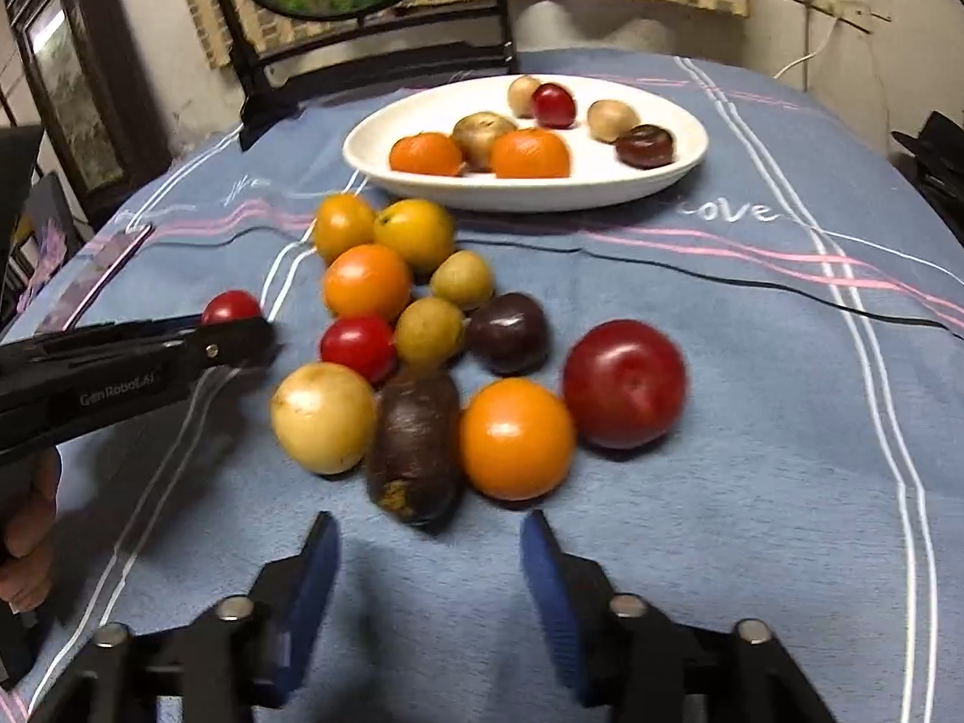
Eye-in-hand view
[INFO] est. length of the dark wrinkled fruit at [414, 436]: 4 centimetres
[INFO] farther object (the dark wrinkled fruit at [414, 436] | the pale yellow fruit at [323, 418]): The pale yellow fruit
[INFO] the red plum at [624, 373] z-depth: 12 centimetres
